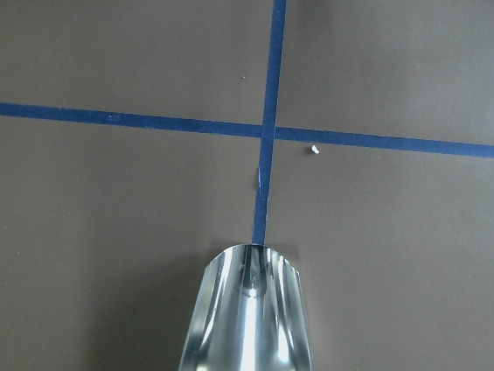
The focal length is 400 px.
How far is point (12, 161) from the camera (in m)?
0.31
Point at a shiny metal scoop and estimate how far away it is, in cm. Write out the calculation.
Position in the image: (247, 322)
Opposite edges: (194, 308), (302, 308)
Size in the image = 302 - 194 = 108 px
True size: about 8.2 cm
Distance from the camera = focal length * true size / size in the image = 400 * 8.2 / 108 = 30.4 cm
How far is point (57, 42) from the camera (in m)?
0.31
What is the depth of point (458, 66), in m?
0.32
